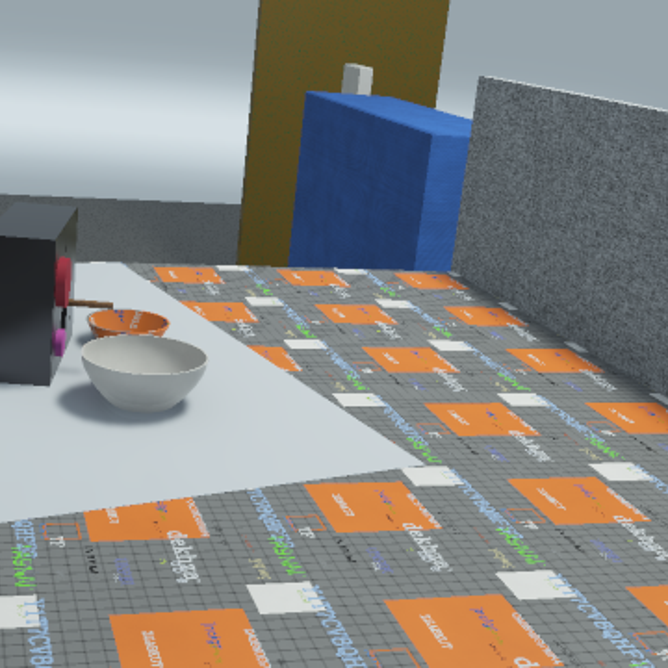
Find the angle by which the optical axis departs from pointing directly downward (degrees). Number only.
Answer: 74
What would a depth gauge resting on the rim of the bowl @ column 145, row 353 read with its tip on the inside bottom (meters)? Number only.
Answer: 0.042
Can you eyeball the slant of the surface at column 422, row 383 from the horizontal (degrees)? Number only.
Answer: 0
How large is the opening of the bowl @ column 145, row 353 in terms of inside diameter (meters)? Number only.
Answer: 0.108
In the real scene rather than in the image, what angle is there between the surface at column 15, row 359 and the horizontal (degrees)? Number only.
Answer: 90
